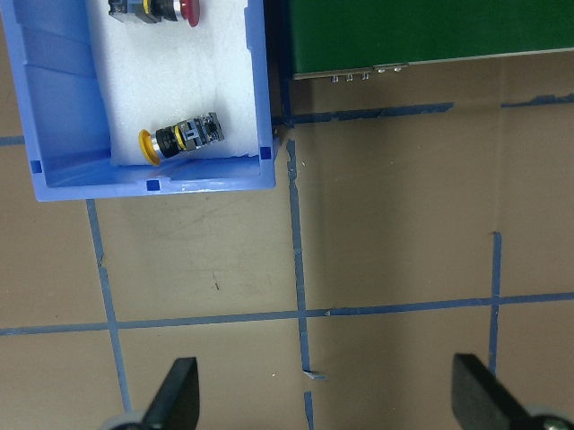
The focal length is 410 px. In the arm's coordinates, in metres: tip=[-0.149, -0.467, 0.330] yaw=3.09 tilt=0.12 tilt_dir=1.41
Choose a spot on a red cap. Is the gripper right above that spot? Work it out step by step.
Red cap: pixel (190, 15)
Where the gripper would land: (303, 200)
Error right in the image ≈ -0.108 m
Error up in the image ≈ 0.191 m
Image right, in the arm's axes = (cos(yaw), sin(yaw)) = (cos(3.09), sin(3.09)) = (-0.999, 0.052)
Image up, in the arm's axes = (-sin(yaw), cos(yaw)) = (-0.052, -0.999)
Move = error right × image right + error up × image up = -0.108 × (-0.999, 0.052) + 0.191 × (-0.052, -0.999) = (0.098, -0.196) m
Goal = tip + move = (-0.149, -0.467) + (0.098, -0.196) = (-0.051, -0.663) m
Distance to move = √(0.098² + (-0.196)²) = 0.219 m
Lined up (within 0.02 m)? 0.219 ≥ 0.02, so no
